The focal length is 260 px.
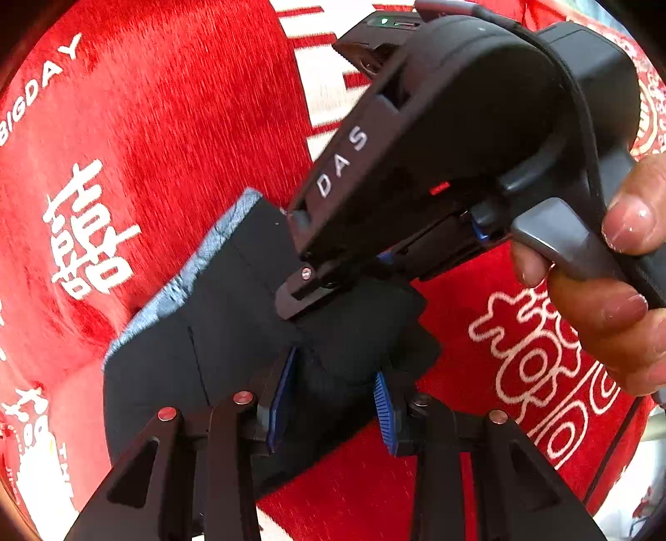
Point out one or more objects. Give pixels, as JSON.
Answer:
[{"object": "red cloth", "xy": [166, 124]}, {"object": "pants", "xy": [217, 333]}]

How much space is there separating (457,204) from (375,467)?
0.152 metres

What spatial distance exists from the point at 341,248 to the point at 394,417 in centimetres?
5.7

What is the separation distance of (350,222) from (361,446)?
0.453ft

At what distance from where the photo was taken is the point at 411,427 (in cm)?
6.9

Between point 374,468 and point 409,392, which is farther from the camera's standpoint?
point 374,468

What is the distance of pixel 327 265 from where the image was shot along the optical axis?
89 millimetres

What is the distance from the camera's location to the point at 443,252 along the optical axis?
9.3cm

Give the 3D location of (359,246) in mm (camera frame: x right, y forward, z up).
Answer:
(8, 81, 11)

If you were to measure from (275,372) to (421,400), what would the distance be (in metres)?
0.054

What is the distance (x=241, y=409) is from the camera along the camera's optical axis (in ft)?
0.232

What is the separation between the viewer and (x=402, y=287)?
10.4cm

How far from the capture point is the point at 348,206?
0.199ft

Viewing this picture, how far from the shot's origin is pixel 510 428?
56mm

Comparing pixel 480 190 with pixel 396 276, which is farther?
pixel 396 276

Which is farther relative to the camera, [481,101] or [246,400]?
[246,400]

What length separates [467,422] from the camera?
6.7 cm

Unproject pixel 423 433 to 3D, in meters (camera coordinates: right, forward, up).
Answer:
(0.027, 0.066, -0.046)
